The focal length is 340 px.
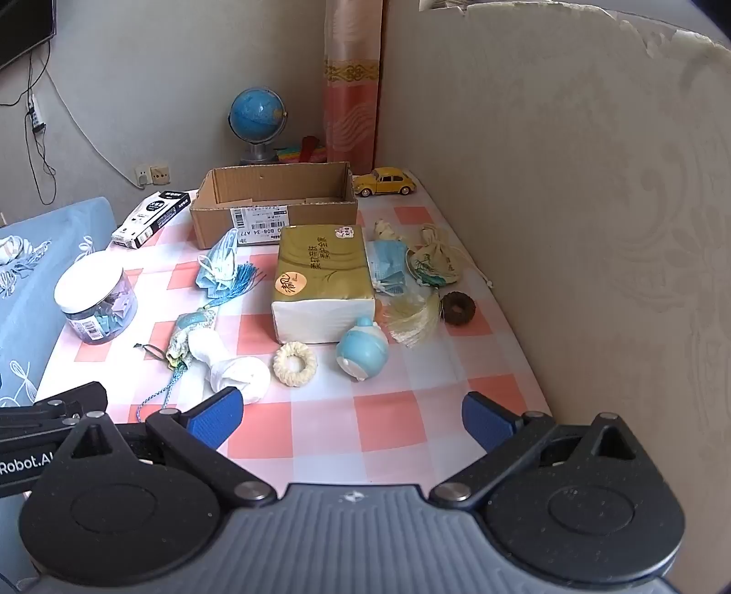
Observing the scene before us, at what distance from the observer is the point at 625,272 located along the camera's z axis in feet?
0.666

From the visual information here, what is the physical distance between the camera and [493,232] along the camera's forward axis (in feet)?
1.325

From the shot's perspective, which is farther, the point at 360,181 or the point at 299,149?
the point at 299,149

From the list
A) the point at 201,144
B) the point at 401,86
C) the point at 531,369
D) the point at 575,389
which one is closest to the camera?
the point at 575,389

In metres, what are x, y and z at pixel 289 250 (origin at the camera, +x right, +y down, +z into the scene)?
(-0.070, -0.066, 0.352)

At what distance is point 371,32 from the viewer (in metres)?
0.696

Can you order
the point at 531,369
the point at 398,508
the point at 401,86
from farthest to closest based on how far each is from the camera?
1. the point at 401,86
2. the point at 531,369
3. the point at 398,508

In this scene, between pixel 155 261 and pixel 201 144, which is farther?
pixel 201 144

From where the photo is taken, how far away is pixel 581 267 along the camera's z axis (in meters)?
0.255

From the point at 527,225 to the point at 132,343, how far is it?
1.526 feet

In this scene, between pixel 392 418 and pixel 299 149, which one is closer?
pixel 392 418

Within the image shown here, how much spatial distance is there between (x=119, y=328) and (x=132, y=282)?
96mm

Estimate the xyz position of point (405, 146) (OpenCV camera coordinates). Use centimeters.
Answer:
(11.2, -38.1, 70.5)

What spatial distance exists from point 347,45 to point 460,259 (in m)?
0.714

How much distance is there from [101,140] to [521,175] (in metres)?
1.597

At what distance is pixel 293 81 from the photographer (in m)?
1.088

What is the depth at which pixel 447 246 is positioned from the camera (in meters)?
0.476

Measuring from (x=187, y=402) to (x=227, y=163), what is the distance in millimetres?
1292

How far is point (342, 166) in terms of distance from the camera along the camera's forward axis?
0.516 meters

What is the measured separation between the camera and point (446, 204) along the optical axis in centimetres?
53.3

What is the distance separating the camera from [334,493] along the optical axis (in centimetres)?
5.6

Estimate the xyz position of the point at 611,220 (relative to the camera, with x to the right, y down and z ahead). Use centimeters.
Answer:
(20.7, -7.5, 21.0)

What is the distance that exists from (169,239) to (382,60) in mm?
774
